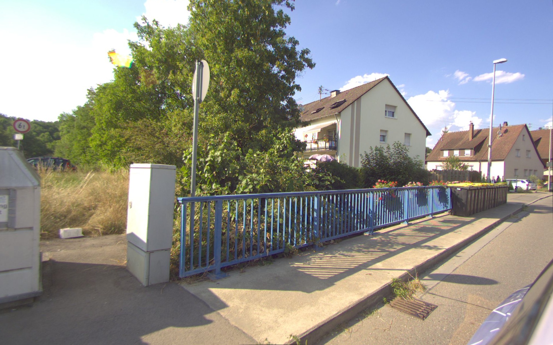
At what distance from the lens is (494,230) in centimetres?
792

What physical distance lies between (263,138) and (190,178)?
723 cm

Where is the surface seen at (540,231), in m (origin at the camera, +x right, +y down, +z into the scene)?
(7.37, 1.65, 7.87)

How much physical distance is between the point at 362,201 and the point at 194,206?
11.5 feet

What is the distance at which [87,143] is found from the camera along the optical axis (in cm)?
1937

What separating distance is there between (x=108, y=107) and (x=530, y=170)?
55984 mm

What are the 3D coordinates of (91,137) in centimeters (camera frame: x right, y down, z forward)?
(-1195, -199, 1884)

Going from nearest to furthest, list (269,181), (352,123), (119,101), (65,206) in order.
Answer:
(269,181), (65,206), (119,101), (352,123)

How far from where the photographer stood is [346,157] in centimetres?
2748

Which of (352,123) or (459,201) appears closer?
(459,201)

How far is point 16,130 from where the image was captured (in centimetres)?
1173

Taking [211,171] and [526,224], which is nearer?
[211,171]

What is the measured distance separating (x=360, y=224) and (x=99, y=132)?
17.0 metres

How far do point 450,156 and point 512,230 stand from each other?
4458 cm

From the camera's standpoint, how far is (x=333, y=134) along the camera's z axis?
30.1m

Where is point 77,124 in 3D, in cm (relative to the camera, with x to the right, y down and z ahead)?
(-4231, -933, 6207)

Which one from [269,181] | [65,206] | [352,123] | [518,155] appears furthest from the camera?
[518,155]

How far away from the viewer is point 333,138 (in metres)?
30.0

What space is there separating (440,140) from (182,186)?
59654 mm

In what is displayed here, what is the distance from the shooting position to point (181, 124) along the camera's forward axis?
39.5ft

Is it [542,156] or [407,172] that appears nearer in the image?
[407,172]

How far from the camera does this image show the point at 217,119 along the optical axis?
11745mm

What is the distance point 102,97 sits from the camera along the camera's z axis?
1834cm
